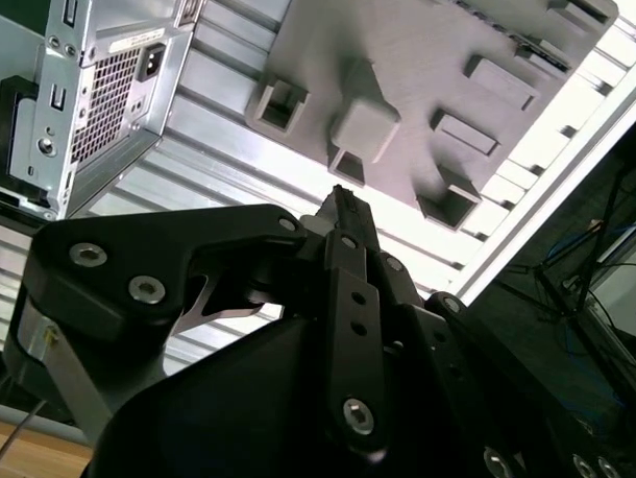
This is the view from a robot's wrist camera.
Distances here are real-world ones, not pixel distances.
- range pixel x=581, y=469 to pixel x=551, y=110: 338 mm.
- distance camera to pixel x=463, y=68: 322 mm.
- direct distance pixel x=542, y=63–pixel x=20, y=14: 319 mm.
- camera range to pixel x=135, y=187: 394 mm.
- pixel x=581, y=469 depth value: 77 mm.
- pixel x=20, y=14 observed depth: 184 mm.
- pixel x=542, y=63 depth: 297 mm.
- pixel x=249, y=199 z-depth: 398 mm.
